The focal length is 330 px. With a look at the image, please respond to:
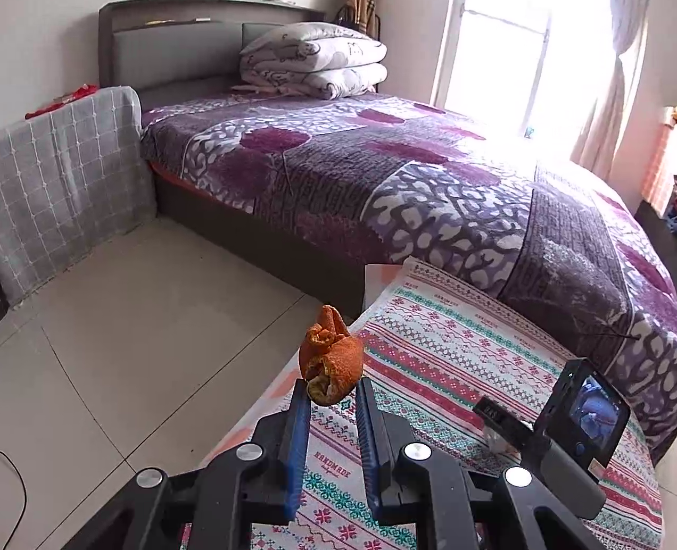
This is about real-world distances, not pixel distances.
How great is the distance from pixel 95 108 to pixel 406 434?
1115mm

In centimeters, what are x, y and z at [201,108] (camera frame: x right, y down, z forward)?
(-51.7, -65.6, 107.5)

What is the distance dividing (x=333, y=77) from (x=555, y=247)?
4.137 feet

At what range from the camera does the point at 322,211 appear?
649mm

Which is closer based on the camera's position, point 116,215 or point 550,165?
point 116,215

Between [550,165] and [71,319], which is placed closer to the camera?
[71,319]

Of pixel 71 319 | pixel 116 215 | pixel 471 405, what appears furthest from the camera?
pixel 116 215

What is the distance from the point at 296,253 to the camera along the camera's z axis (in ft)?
2.466

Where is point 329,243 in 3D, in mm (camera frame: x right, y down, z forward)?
(-18, -64, 661)

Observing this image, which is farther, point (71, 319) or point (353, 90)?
point (353, 90)

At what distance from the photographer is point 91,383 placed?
0.547 m

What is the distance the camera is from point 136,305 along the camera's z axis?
74.8 cm

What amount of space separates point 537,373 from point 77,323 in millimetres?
1015

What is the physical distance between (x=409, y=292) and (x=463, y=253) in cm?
12.8

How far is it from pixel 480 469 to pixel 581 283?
0.371 m

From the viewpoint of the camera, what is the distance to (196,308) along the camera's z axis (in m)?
0.767

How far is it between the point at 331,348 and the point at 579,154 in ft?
8.130

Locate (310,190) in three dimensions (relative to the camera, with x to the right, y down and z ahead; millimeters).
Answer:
(-57, -173, 655)

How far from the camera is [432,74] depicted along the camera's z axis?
2.100 m

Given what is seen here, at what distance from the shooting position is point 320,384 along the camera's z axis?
10.4 cm

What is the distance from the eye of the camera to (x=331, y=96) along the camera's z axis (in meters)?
1.347

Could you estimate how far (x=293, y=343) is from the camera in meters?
0.719

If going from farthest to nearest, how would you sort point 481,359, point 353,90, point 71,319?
point 353,90 > point 71,319 > point 481,359
